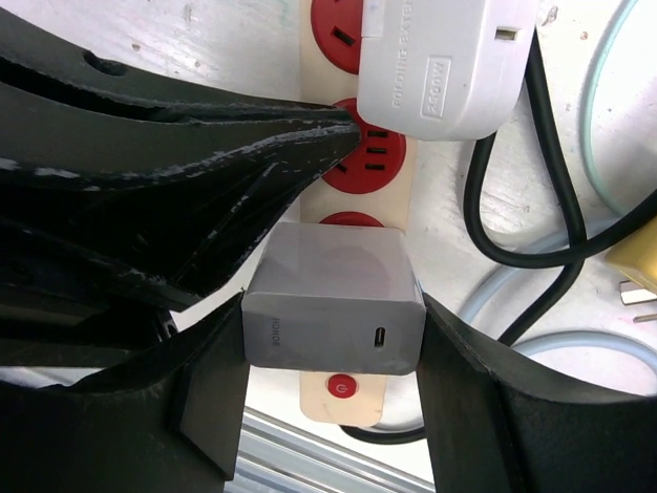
Depth to the red socket at (376, 157), please.
A: 0.520 meters
B: 0.285 meters
C: 0.156 meters
D: 0.086 meters
Answer: C
How far from the camera would you say the cream power strip at (339, 399) is?
A: 0.110 meters
B: 0.204 meters
Answer: B
Find the real distance, not the image one, between the cream power strip at (339, 399) and the red socket at (376, 157).
A: 0.070 meters
B: 0.120 meters
C: 0.205 meters
D: 0.350 meters
Answer: B
The plug at (329, 299) is how far from the camera?
A: 0.061 meters
B: 0.031 meters
C: 0.233 meters
D: 0.119 meters
Answer: D
Which is nearest the camera out of the spot at (305, 215) and the spot at (487, 411)?
A: the spot at (305, 215)
B: the spot at (487, 411)
Answer: B
